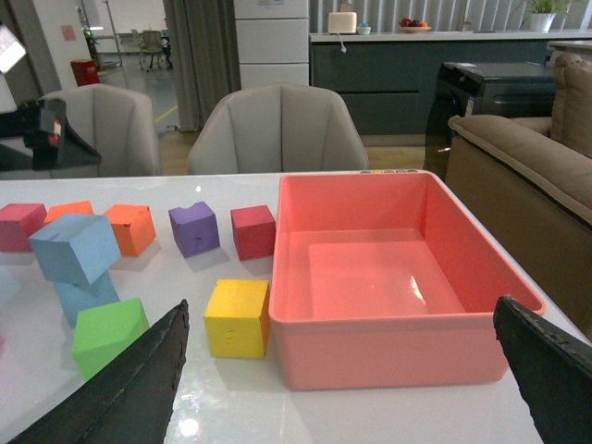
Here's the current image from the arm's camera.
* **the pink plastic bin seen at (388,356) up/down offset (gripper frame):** down 20.6 centimeters
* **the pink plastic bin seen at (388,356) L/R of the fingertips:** right
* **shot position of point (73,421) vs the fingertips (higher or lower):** lower
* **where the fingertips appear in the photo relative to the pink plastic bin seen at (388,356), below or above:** above
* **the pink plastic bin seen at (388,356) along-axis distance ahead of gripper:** 15.9 centimeters
